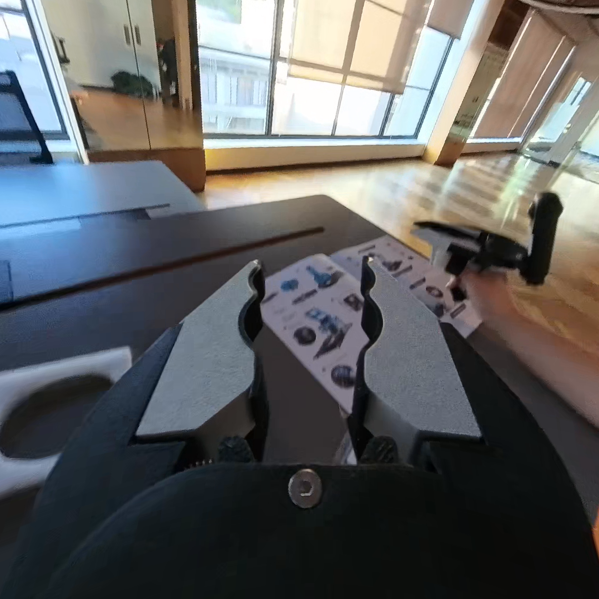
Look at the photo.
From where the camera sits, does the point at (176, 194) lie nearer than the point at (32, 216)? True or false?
False.
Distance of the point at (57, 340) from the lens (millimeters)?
About 364 millimeters.
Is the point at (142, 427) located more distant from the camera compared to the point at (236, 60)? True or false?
False.
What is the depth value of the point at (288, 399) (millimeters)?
About 347 millimeters.
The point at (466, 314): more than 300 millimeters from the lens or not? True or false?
True.
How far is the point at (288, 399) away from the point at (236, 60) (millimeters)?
About 3946 millimeters.
